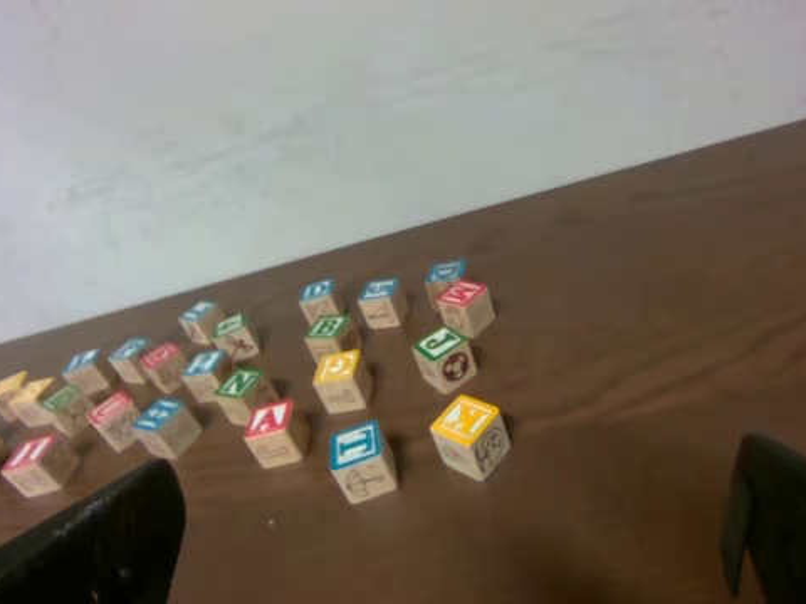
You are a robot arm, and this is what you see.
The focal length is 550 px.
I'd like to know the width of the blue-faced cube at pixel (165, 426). I'd put it at 3.8 cm.
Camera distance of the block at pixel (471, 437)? Roughly 29.1 cm.
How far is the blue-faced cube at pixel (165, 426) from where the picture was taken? Roughly 38.4 cm.
